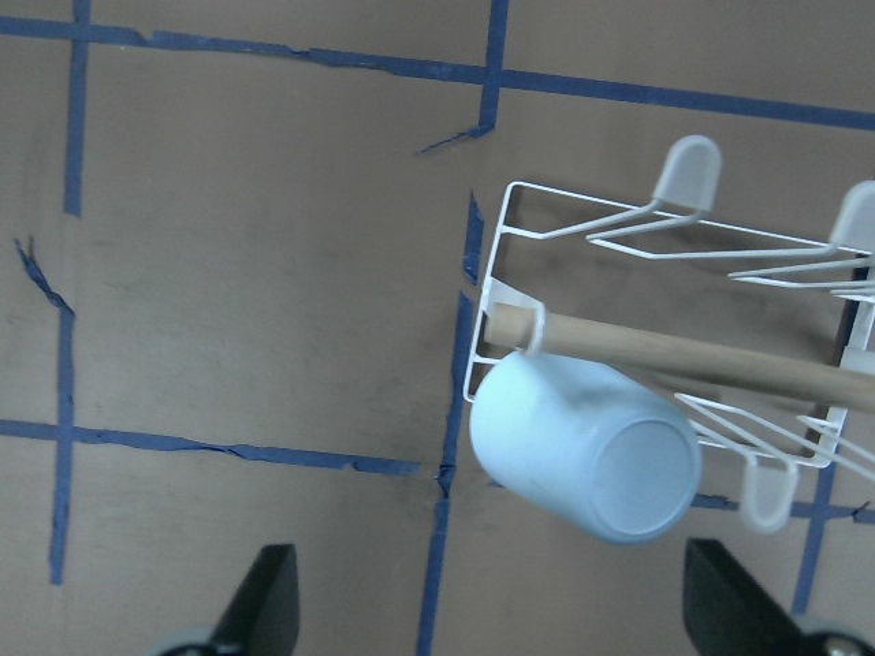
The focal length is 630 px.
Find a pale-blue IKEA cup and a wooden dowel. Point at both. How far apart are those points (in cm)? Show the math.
Pale-blue IKEA cup: pixel (569, 433), depth ≈ 23.8 cm
Wooden dowel: pixel (579, 338), depth ≈ 20.6 cm
Offset in the image plane ≈ 3.7 cm
Depth offset = 23.8 - 20.6 = 3.2 cm
Straight-line distance = sqrt(offset in the image plane^2 + depth offset^2) = sqrt(3.7^2 + 3.2^2) = 4.9 cm
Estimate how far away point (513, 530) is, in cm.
39.9
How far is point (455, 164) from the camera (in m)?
0.37
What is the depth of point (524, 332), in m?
0.21
